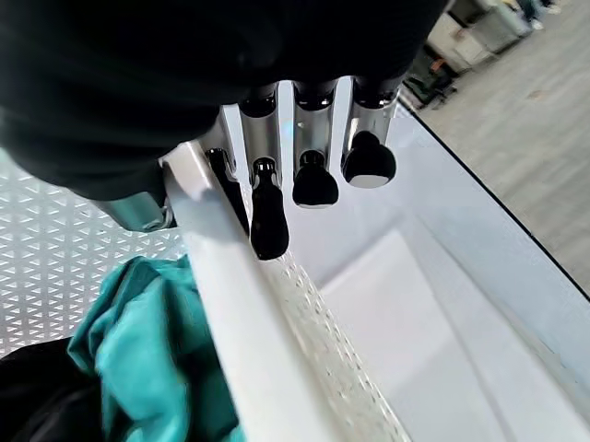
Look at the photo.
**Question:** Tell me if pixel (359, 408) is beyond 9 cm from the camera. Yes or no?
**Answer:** yes

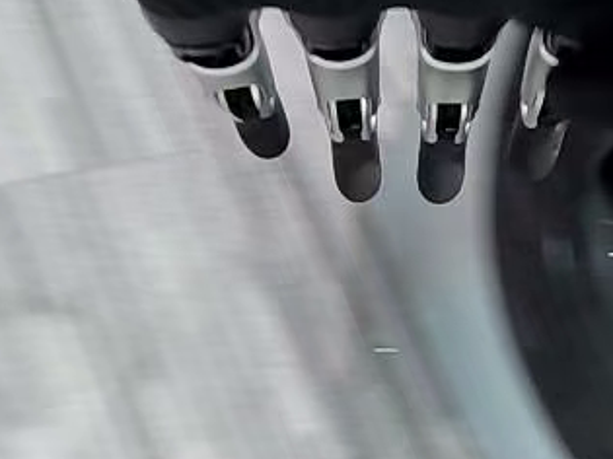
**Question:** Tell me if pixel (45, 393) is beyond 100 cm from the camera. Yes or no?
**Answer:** no

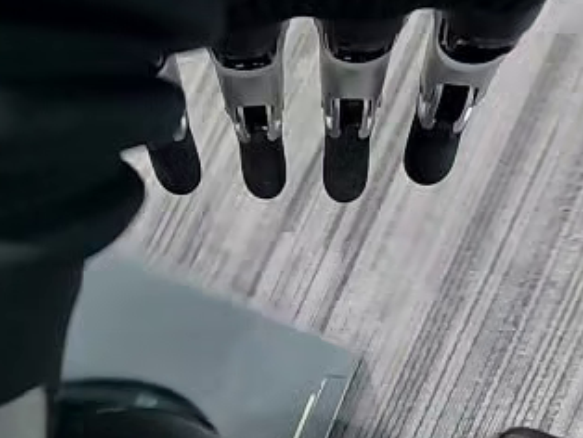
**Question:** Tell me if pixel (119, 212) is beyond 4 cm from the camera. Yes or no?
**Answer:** yes

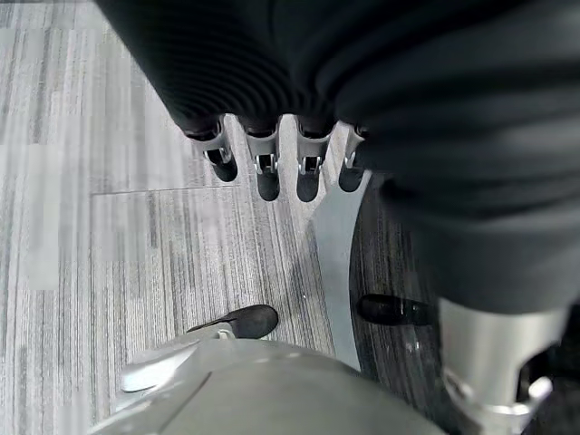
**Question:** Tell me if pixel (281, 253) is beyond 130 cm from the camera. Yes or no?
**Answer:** no

